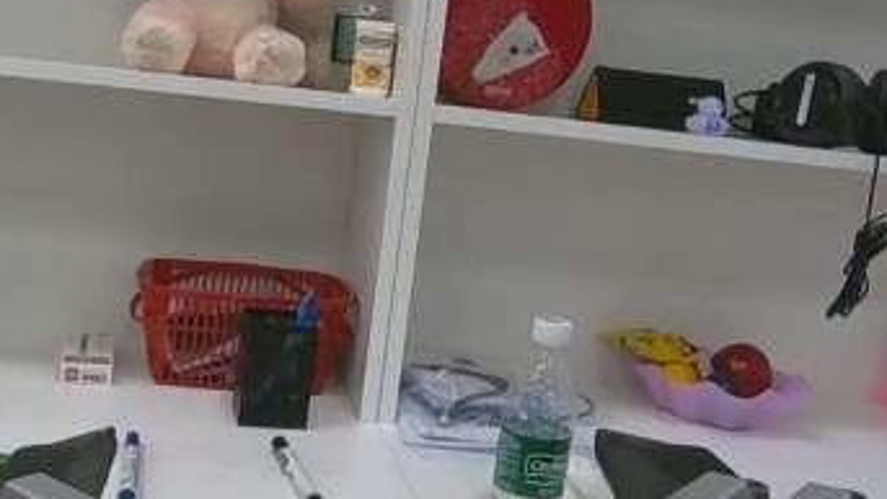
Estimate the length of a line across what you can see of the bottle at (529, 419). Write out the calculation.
Physical size ≈ 5.5 cm
Endpoints: (504, 416), (571, 426)
Size in pixels = √((571 − 504)² + (426 − 416)²) = 68 px
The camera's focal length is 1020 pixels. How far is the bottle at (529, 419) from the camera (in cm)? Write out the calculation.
Depth = focal length × physical size / size in pixels = 1020 × 5.5 / 68 = 82.5 cm
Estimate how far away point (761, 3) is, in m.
1.328
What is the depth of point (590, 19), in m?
1.228
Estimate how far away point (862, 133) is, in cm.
113.4
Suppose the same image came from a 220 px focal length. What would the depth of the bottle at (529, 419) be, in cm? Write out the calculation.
Depth = focal length × physical size / size in pixels = 220 × 5.5 / 68 = 17.8 cm
